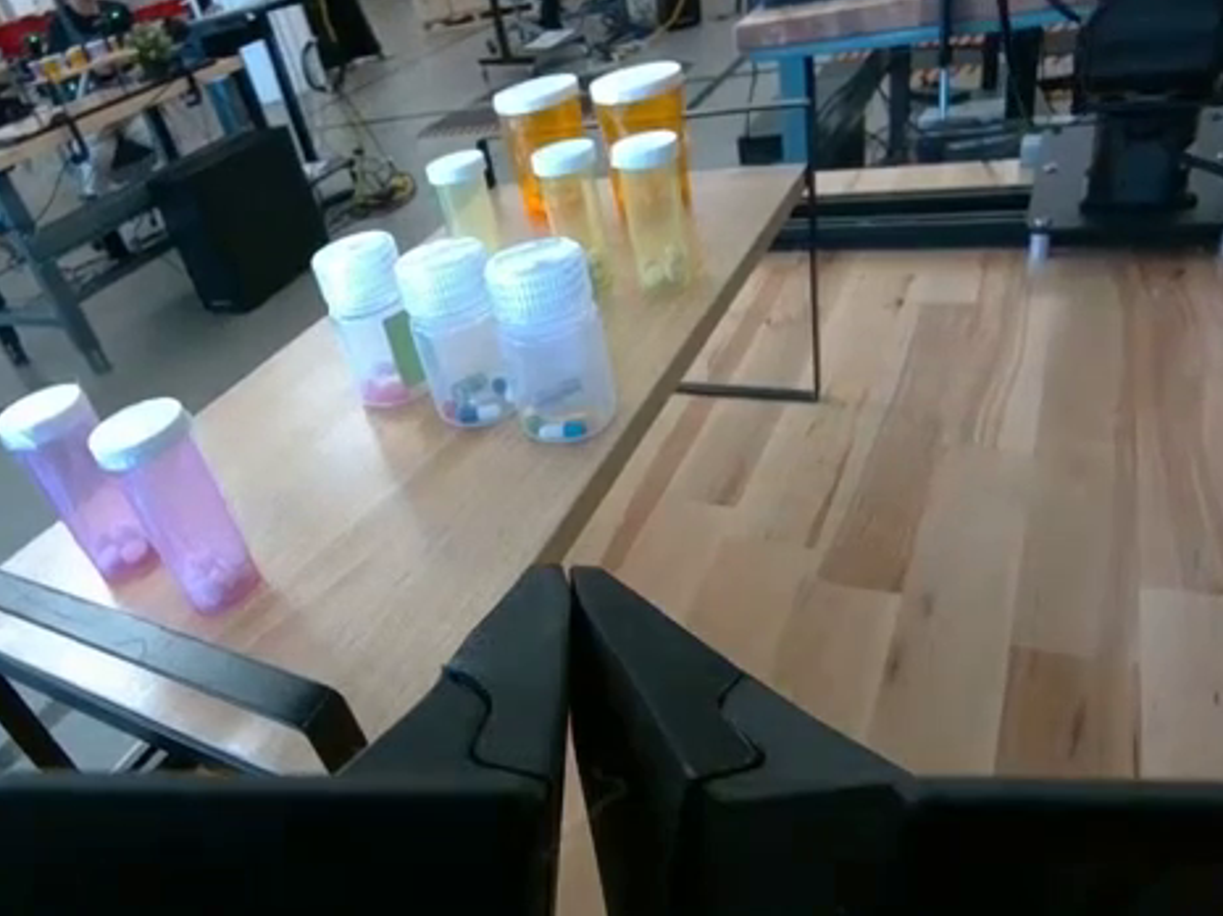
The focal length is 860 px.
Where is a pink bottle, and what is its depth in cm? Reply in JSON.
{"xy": [143, 443], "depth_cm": 22.8}
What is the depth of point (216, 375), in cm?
279.2
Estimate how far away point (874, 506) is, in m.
0.432
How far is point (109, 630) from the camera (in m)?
0.227
